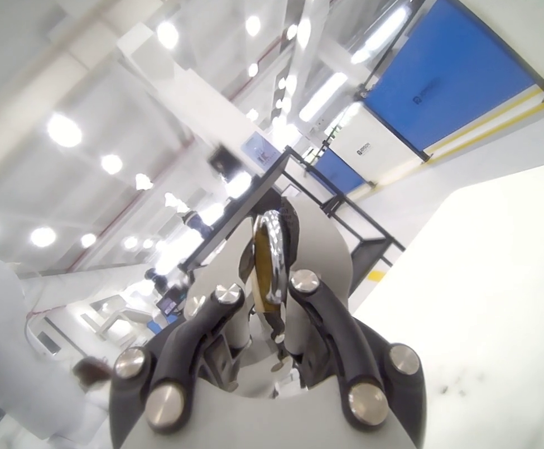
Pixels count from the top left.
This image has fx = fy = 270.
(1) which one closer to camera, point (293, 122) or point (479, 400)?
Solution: Point (479, 400).
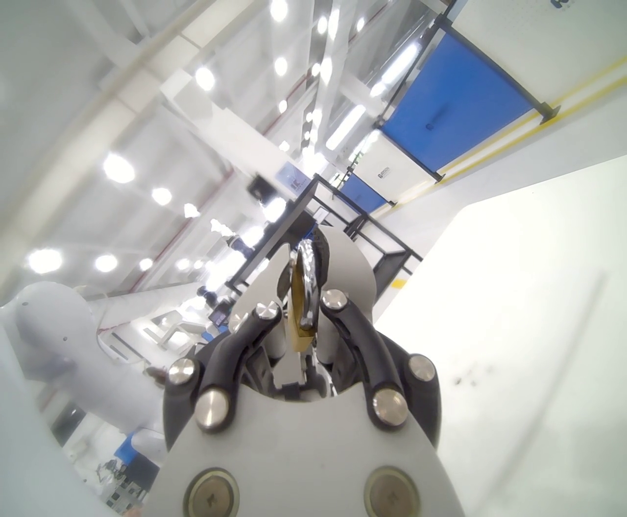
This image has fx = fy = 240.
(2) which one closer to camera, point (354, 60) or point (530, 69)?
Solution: Point (530, 69).
